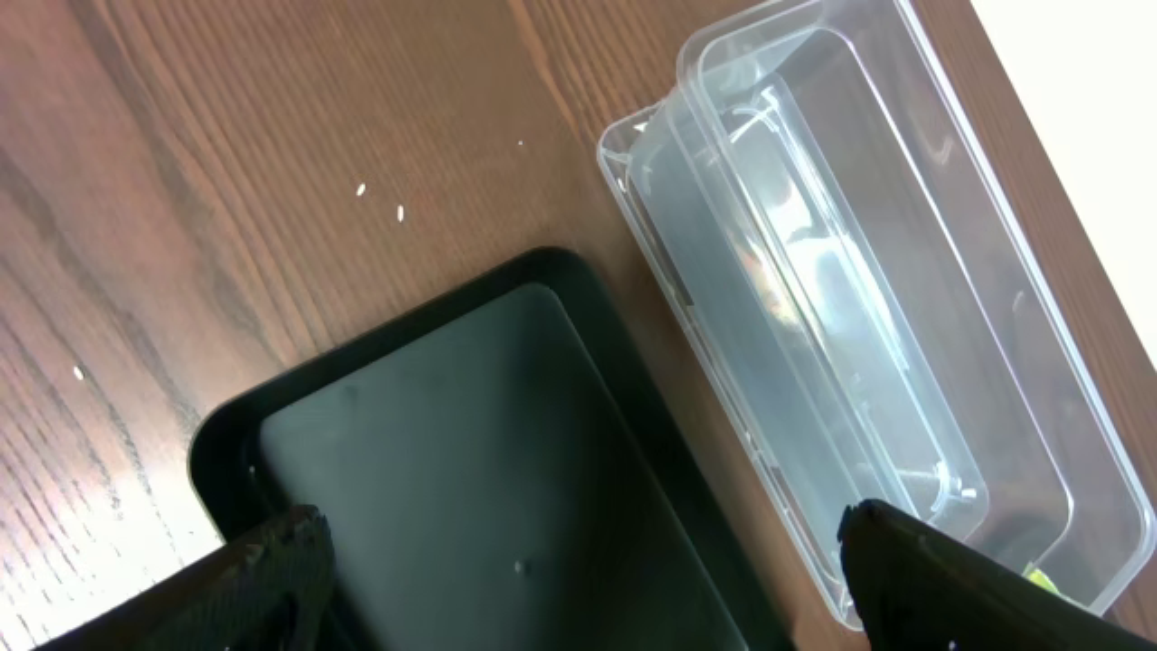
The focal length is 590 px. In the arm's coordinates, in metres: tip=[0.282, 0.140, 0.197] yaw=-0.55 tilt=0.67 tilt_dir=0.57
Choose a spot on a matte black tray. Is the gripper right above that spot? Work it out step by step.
Matte black tray: at (472, 434)
Going straight down, the gripper lands at: (442, 447)
Offset right in the image: about 0.014 m
Offset up in the image: about 0.006 m
Image right, in the arm's axes = (cos(yaw), sin(yaw)) = (cos(-0.55), sin(-0.55)) = (0.853, -0.523)
Image up, in the arm's axes = (-sin(yaw), cos(yaw)) = (0.523, 0.853)
Move = offset right * image right + offset up * image up = 0.014 * (0.853, -0.523) + 0.006 * (0.523, 0.853) = (0.015, -0.002) m
New position = tip + move = (0.282, 0.140) + (0.015, -0.002) = (0.297, 0.138) m
Length of the move = sqrt(0.015^2 + (-0.002)^2) = 0.015 m
Lined up (within 0.02 m)? 0.015 < 0.02, so yes
